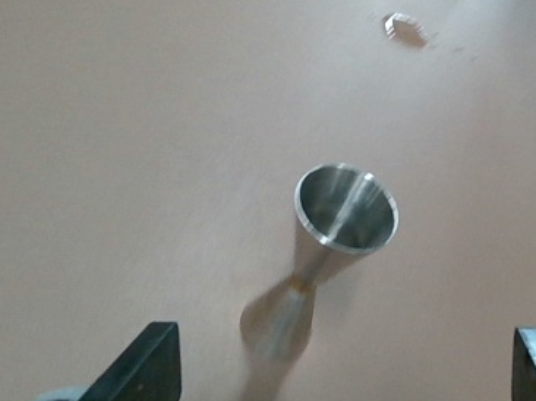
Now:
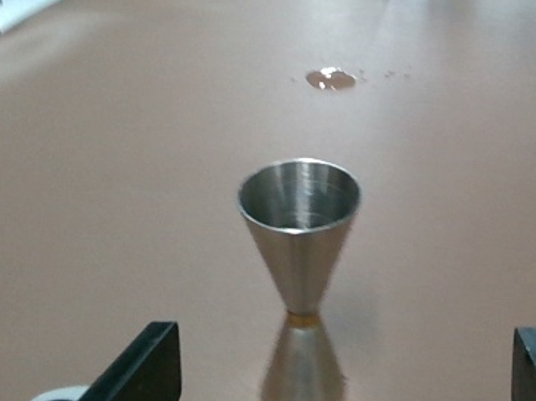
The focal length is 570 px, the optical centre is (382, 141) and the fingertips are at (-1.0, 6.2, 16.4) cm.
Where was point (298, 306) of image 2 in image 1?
[303, 275]
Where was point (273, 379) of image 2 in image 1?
[257, 313]
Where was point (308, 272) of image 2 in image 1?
[325, 267]
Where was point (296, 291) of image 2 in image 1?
[307, 268]
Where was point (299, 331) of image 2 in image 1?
[295, 293]
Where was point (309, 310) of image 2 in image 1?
[310, 283]
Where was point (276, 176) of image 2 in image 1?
[333, 175]
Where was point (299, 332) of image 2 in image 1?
[294, 294]
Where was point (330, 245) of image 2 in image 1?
[349, 259]
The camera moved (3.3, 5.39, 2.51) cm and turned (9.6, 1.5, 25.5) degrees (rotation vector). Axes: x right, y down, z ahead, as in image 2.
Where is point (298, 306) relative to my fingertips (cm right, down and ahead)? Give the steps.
Same point in image 1: (303, 275)
Lens distortion: small
Corrected for the turn = (303, 275) rotated by (-9.6, -1.5, -25.5) degrees = (374, 405)
Shift in y = 405 − 306 = 99 px
Pixels from centre = 405 − 141 = 264 px
Depth = (focal length × move down − pixels from centre × move ahead) ÷ shift = (570 × 5.39 − 264 × 2.51) ÷ 99 = (3072.3 − 662.64) ÷ 99 = 2409.66 ÷ 99 = 24.3 cm
Right of the camera = (x − centre x) × depth ÷ focal length = (298 − 382) × 24.3 ÷ 570 = -3.6 cm
Down from the camera = (y − centre y) × depth ÷ focal length = (306 − 141) × 24.3 ÷ 570 = 7.0 cm
Offset = (right, down, depth) − fingertips = (-3.6, 7.0, 24.3) − (-1.0, 6.2, 16.4) = (-2.6, 0.8, 7.9) cm
Between the fingers? no
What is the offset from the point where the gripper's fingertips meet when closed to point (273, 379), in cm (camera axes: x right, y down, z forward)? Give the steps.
Same point in image 1: (257, 313)
Lens distortion: small
Corrected for the turn = (257, 313) rotated by (-9.6, -1.5, -25.5) degrees = (347, 467)
Shift in y = 467 − 379 = 88 px
Pixels from centre = 467 − 141 = 326 px
Depth = (focal length × move down − pixels from centre × move ahead) ÷ shift = (570 × 5.39 − 326 × 2.51) ÷ 88 = (3072.3 − 818.26) ÷ 88 = 2254.04 ÷ 88 = 25.6 cm
Right of the camera ≈ -5.0 cm
Down from the camera ≈ 10.8 cm
Offset = (right, down, depth) − fingertips = (-5.0, 10.8, 25.6) − (-1.0, 6.2, 16.4) = (-4.0, 4.6, 9.2) cm
Between the fingers? no
